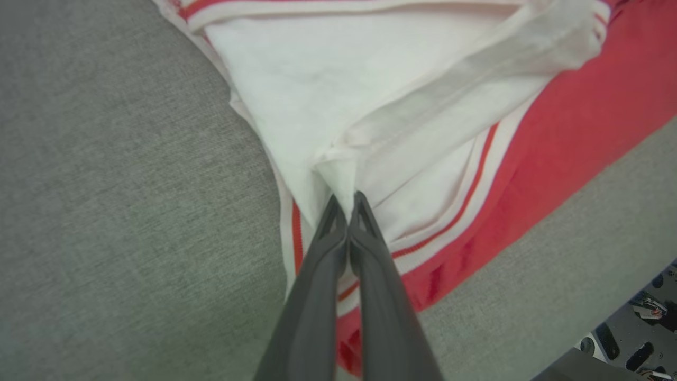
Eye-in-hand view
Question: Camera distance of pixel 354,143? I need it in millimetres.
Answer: 105 millimetres.

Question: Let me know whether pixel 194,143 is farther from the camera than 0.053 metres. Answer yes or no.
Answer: Yes.

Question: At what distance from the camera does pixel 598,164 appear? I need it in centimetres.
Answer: 12.3 centimetres.

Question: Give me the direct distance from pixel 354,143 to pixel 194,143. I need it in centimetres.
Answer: 6.4 centimetres.

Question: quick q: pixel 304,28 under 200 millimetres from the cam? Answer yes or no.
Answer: Yes.

